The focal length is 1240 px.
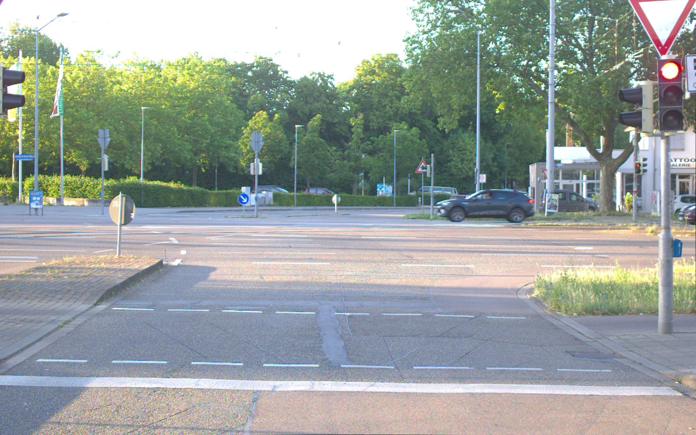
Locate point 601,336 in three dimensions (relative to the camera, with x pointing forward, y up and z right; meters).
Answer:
(14.36, -1.42, 2.96)

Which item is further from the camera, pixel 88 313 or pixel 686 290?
pixel 686 290

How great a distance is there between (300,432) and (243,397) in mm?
1376

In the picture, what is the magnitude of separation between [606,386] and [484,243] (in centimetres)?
2158

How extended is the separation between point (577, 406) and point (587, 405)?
0.08 meters

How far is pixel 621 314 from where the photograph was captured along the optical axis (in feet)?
54.0

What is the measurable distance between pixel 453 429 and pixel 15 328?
6811mm

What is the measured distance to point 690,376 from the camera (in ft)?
36.7

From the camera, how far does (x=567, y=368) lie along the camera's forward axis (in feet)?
38.6

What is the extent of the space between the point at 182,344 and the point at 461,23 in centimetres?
5537

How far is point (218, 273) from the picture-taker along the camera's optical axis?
22296 millimetres

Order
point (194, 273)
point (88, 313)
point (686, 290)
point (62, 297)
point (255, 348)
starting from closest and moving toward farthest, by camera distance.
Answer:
point (255, 348), point (88, 313), point (62, 297), point (686, 290), point (194, 273)

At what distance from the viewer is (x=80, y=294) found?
55.2 feet

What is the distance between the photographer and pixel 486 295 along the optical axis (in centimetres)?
1917

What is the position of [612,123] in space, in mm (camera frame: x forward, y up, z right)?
(67082, 4788, 14432)

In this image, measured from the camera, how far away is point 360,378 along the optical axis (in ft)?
35.3

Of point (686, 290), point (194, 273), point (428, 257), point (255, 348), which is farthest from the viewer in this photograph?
point (428, 257)

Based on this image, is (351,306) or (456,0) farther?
(456,0)

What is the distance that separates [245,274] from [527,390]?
41.2ft

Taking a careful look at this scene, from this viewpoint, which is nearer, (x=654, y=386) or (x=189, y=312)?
(x=654, y=386)

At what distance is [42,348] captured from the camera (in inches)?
484

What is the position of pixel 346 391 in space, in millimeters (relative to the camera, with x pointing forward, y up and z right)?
(9973, -1423, 6)

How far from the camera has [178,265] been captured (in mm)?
23902
